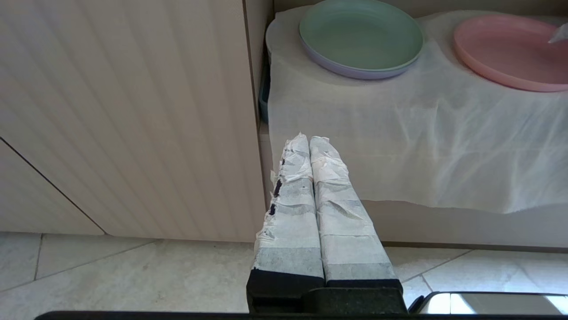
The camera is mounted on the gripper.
deeper of the surface at (49, 180) and the surface at (173, 83): the surface at (49, 180)
measured depth of the salmon-pink plate at (505, 54): 47.0 cm
distance the green plate at (359, 34) to the salmon-pink plate at (505, 54): 23.9 cm
viewer distance to the green plate at (359, 34): 49.6 cm
spatial distance the surface at (318, 21) to the surface at (514, 87): 31.6 cm
camera distance difference the surface at (149, 298) vs the surface at (459, 194): 19.3 cm
straight-line distance the surface at (173, 83) to the surface at (459, 194): 48.8 cm
the surface at (318, 21) depth from viewpoint: 49.8 cm
